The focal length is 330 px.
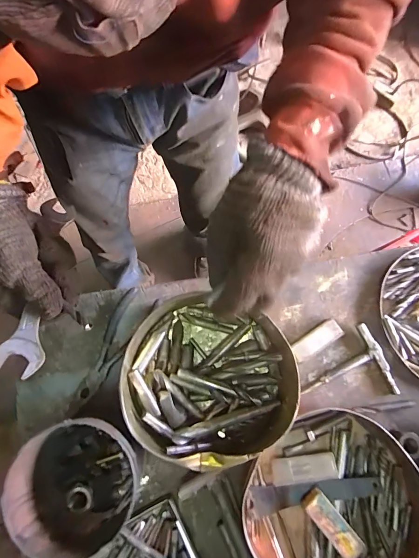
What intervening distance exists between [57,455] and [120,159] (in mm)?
448

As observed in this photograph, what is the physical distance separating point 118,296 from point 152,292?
0.159 ft

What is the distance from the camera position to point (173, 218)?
1.223 meters

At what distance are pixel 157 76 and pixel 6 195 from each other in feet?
0.679

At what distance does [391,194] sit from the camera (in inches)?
48.45

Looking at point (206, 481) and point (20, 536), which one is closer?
point (20, 536)

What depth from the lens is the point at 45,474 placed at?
0.362 meters

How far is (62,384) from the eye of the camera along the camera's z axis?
0.419m

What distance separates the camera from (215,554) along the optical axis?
1.241 ft

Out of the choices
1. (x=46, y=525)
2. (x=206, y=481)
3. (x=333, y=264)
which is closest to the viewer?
(x=46, y=525)

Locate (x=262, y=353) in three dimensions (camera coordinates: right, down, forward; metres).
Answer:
(0.067, 0.094, 0.414)

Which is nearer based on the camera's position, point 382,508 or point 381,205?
point 382,508

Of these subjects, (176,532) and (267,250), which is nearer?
(267,250)

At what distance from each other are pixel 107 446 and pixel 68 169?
42.7cm

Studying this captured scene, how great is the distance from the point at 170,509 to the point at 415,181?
4.536ft

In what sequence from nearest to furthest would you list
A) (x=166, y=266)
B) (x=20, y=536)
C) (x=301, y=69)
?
(x=301, y=69), (x=20, y=536), (x=166, y=266)

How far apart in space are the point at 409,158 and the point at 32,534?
1.530 metres

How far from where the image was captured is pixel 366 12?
248 mm

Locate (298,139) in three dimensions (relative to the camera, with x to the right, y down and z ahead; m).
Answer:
(0.072, -0.113, 0.265)

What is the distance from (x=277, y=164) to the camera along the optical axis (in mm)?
264

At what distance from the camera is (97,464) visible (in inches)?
14.60

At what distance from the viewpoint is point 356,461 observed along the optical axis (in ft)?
1.308

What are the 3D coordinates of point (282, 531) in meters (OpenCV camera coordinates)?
(0.085, 0.293, 0.379)
